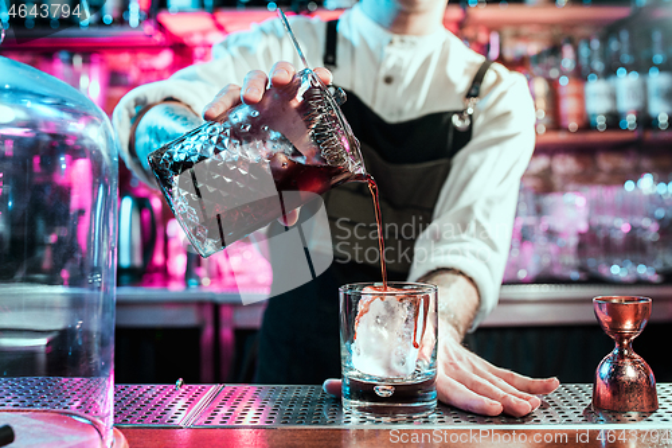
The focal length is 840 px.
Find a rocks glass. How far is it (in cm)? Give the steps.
Location: (389, 349)
Opposite edges: (387, 284), (391, 416)
Apparent size = √((391 − 387)² + (416 − 284)²) = 132 px
Actual size ≈ 10.6 cm
Distance = focal length × actual size ÷ apparent size = 840 × 10.6 ÷ 132 = 67.5 cm
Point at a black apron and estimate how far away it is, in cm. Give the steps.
Location: (352, 209)
Opposite edges: (277, 381), (487, 61)
Apparent size = √((487 − 277)² + (381 − 61)²) = 383 px
Actual size ≈ 59.4 cm
Distance = focal length × actual size ÷ apparent size = 840 × 59.4 ÷ 383 = 130.3 cm
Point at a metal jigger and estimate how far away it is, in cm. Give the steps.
Location: (622, 361)
Opposite edges: (620, 296), (626, 411)
Apparent size = √((626 − 620)² + (411 − 296)²) = 115 px
Actual size ≈ 9.7 cm
Distance = focal length × actual size ÷ apparent size = 840 × 9.7 ÷ 115 = 70.9 cm
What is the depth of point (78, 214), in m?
0.735
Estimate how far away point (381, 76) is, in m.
1.303
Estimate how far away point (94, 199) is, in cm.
75.2
